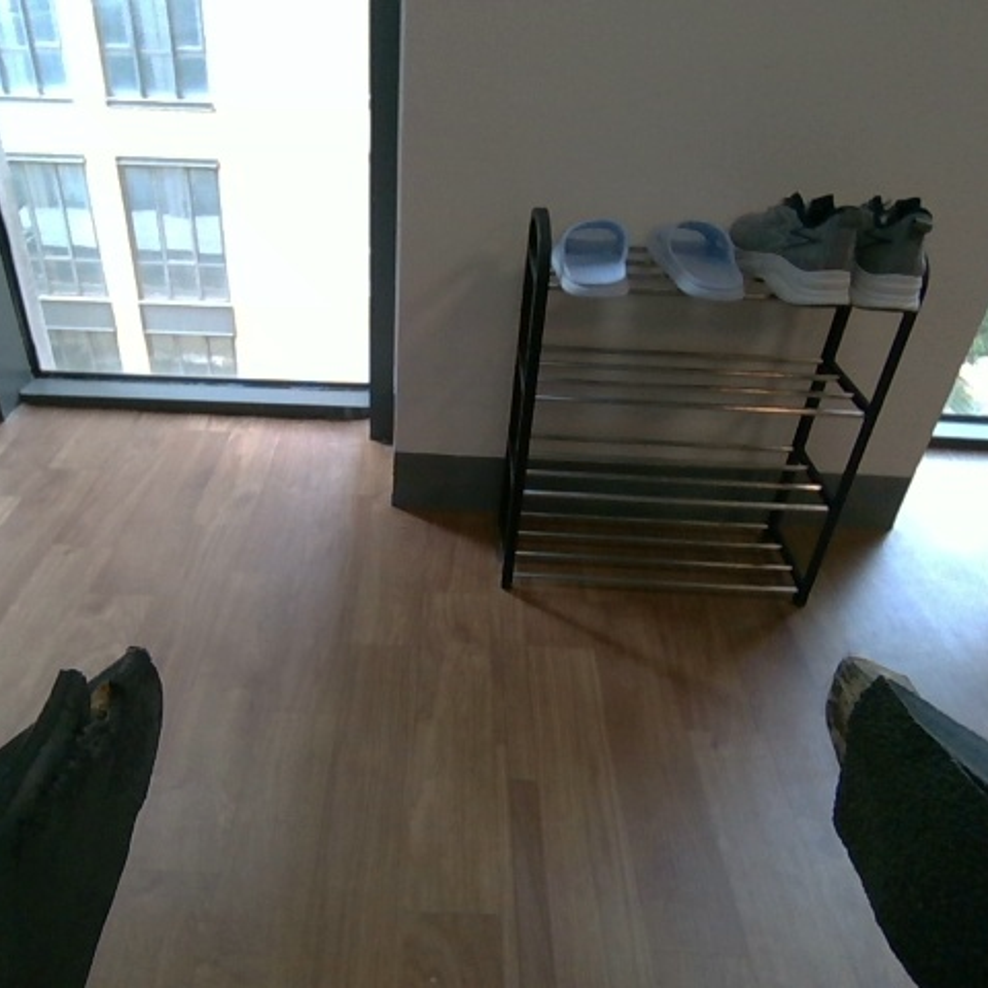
### Suppose someone pokes the sneaker at 795,245 so it slides right in the picture; does it go toward the centre or away from the centre of the frame?
Away from the centre.

### Splitting the image down the middle, would the left piece hold more or less of the pale blue slipper at 694,252 than the right piece?
Less.

